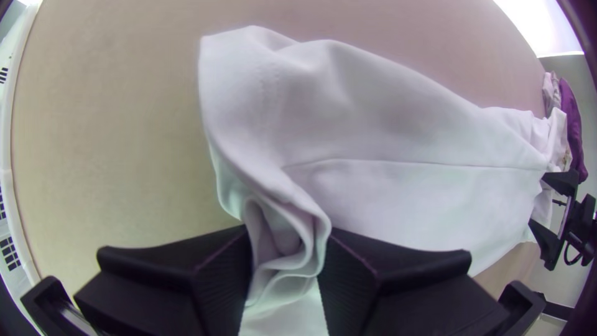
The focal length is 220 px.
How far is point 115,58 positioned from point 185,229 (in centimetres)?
9.8

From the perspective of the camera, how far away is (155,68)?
79 millimetres

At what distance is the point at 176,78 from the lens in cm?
8.2

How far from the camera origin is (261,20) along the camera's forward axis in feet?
0.270

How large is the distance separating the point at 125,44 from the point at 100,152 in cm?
5.8

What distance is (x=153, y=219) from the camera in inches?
3.64

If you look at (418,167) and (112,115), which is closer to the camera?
(112,115)

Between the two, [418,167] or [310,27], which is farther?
[418,167]

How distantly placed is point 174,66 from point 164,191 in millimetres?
59

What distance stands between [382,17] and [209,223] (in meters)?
0.145

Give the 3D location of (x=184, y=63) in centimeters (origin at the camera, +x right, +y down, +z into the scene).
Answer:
(-4.5, -5.0, 8.1)

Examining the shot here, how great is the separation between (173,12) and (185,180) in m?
0.086

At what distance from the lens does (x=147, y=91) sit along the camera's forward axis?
0.081 metres

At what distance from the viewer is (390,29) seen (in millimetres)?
91

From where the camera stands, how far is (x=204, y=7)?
76 millimetres

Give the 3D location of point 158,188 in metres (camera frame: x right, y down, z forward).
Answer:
(-0.060, 0.008, 0.090)

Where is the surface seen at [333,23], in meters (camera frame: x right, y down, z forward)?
(0.025, -0.074, 0.087)

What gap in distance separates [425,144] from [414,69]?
4.5cm

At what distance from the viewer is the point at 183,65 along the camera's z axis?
8.2 cm

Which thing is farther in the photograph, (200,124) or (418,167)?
(418,167)

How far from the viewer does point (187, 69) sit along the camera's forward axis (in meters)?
0.082
